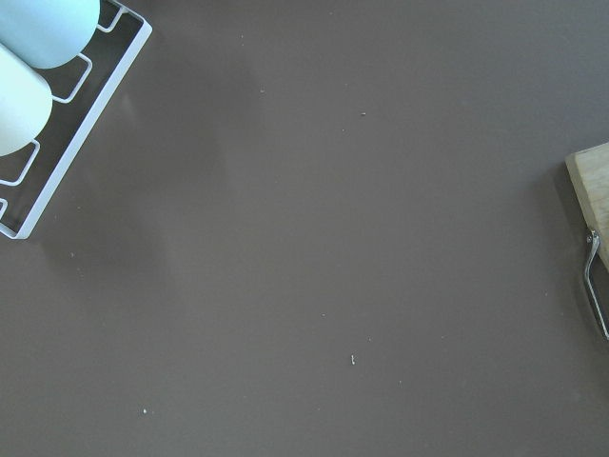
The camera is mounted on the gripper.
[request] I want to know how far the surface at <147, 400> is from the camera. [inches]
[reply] From the viewpoint of this photo, the surface at <147, 400> is 15.2in away.
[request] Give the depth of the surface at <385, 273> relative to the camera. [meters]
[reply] Relative to the camera, the surface at <385, 273> sits at a depth of 0.370m.
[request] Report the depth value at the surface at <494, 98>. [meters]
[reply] In this image, the depth of the surface at <494, 98> is roughly 0.366m.
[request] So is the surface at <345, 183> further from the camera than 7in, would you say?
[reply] Yes.
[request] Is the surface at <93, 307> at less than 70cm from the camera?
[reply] Yes.
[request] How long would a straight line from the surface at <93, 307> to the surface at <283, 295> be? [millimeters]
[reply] The straight-line distance between the surface at <93, 307> and the surface at <283, 295> is 170mm.
